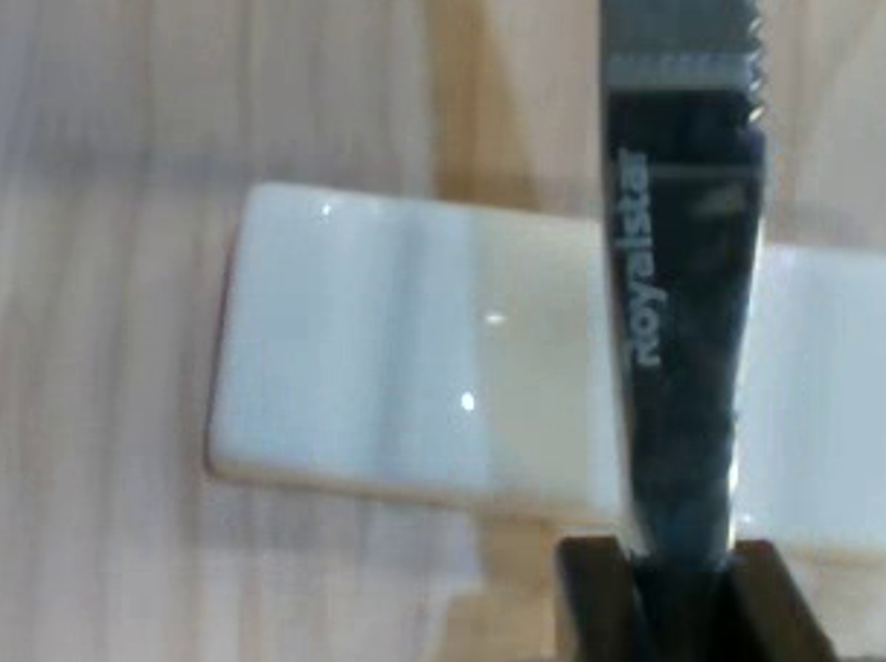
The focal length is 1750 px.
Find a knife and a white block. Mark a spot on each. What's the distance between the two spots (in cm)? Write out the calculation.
Knife: pixel (681, 27), depth: about 16.1 cm
White block: pixel (416, 346), depth: about 25.7 cm
Difference in the image plane: about 3.6 cm
Depth difference = 25.7 - 16.1 = 9.6 cm
Distance = sqrt(difference in the image plane^2 + depth difference^2) = sqrt(3.6^2 + 9.6^2) = 10.3 cm
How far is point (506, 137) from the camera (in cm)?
28.0
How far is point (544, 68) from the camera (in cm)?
28.2
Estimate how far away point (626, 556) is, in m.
0.176
